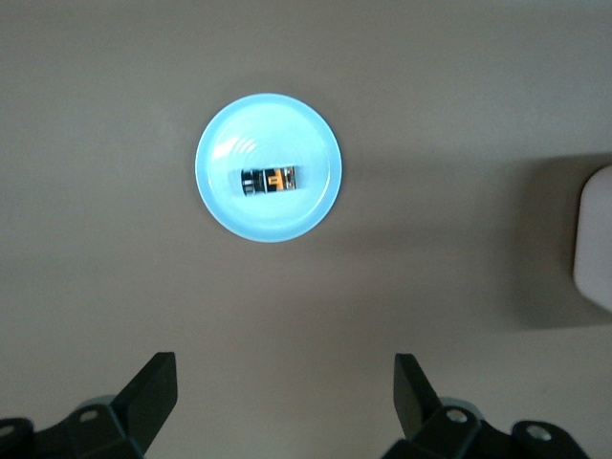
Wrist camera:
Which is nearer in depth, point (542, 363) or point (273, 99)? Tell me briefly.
Should be point (273, 99).
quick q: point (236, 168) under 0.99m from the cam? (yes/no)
yes
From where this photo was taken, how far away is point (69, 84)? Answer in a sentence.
The depth is 0.452m.
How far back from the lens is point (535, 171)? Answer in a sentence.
Point (535, 171) sits about 0.507m away.
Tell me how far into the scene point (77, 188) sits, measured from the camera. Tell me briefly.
About 0.478m from the camera.
